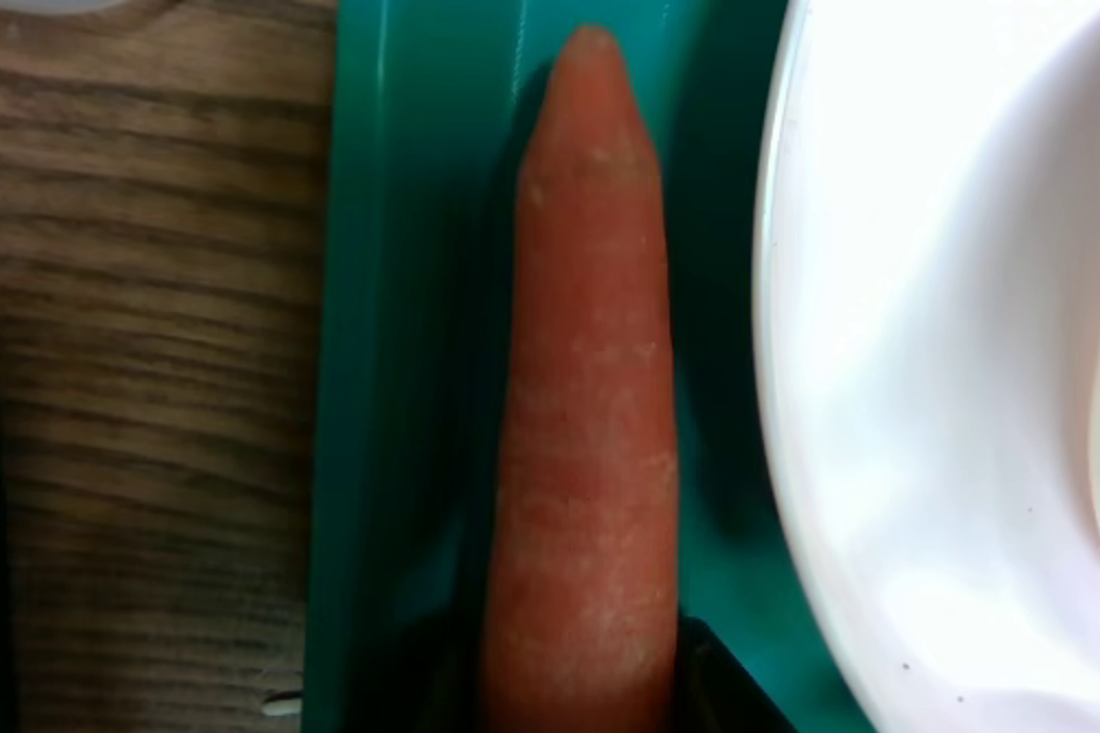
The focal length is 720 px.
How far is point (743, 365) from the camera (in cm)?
9.2
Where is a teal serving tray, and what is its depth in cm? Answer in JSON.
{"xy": [444, 62], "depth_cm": 7.3}
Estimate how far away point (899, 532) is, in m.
0.089
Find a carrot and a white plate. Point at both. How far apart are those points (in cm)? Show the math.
Carrot: pixel (580, 589), depth: about 7.1 cm
White plate: pixel (995, 123), depth: about 8.2 cm
Difference in the image plane: about 7.0 cm
Depth difference = 8.2 - 7.1 = 1.1 cm
Straight-line distance = sqrt(difference in the image plane^2 + depth difference^2) = sqrt(7.0^2 + 1.1^2) = 7.1 cm
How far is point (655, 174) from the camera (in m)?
0.075
